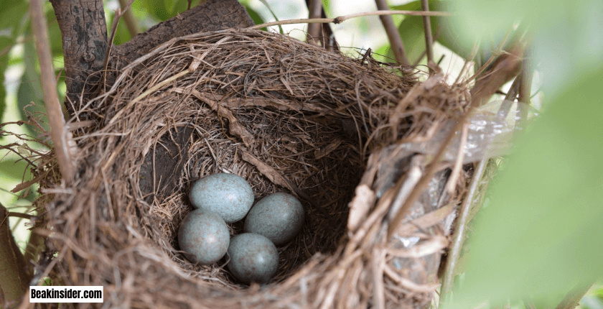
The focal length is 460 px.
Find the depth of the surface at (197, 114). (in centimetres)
about 22.4 centimetres

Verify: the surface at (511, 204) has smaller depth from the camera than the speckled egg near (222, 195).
yes

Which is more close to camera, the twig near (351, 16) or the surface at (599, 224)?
the surface at (599, 224)

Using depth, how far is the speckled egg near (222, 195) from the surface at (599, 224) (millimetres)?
about 170 millimetres

